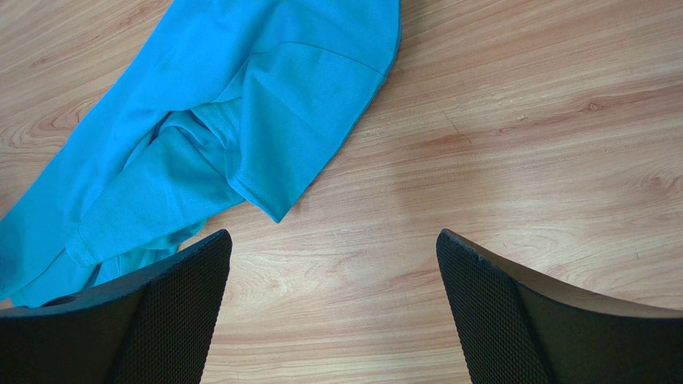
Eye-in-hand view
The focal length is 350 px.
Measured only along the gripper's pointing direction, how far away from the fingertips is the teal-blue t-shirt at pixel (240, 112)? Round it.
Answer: Approx. 14 centimeters
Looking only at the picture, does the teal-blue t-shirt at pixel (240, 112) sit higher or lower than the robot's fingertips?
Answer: Higher
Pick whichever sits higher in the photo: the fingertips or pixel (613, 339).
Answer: The fingertips
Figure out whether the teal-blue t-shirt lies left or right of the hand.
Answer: Left
